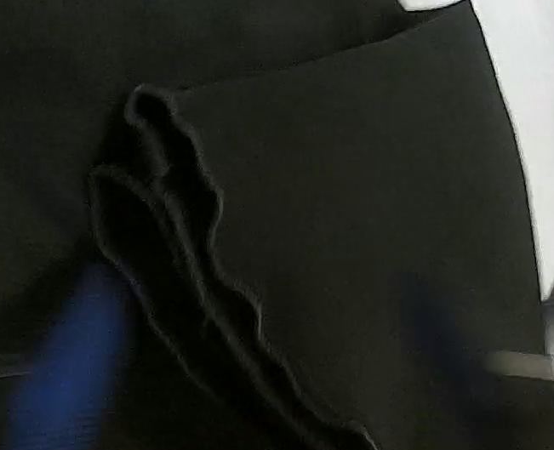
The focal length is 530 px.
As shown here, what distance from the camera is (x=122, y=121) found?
0.122 m

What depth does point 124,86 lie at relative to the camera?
0.124m

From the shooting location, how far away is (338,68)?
17.2 centimetres

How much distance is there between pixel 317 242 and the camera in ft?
0.504

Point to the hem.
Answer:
(243, 301)

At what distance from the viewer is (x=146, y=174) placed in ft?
0.392

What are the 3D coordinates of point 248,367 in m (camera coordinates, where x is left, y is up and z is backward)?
(0.007, -0.035, -0.126)

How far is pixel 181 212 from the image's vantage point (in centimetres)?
12.4

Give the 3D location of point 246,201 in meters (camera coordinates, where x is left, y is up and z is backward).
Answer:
(0.008, 0.006, -0.137)

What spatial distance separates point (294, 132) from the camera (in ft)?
0.506

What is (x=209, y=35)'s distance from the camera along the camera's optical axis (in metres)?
0.145
